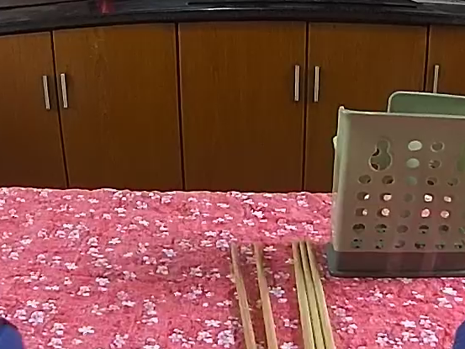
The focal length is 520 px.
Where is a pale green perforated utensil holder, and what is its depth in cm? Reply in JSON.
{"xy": [417, 187], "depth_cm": 38.5}
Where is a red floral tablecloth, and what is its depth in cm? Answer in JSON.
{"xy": [93, 305], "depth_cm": 37.9}
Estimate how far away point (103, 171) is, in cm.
160.1
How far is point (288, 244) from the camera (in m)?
0.471
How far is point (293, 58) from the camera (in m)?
1.480
